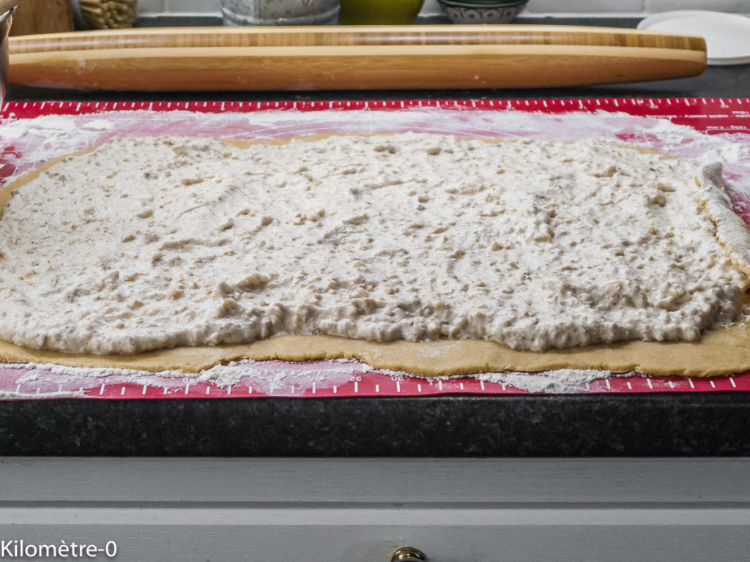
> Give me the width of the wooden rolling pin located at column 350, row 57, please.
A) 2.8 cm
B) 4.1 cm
B
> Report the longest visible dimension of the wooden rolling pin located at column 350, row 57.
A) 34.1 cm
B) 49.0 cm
B
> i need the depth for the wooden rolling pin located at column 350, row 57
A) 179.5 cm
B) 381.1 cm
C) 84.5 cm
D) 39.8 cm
C
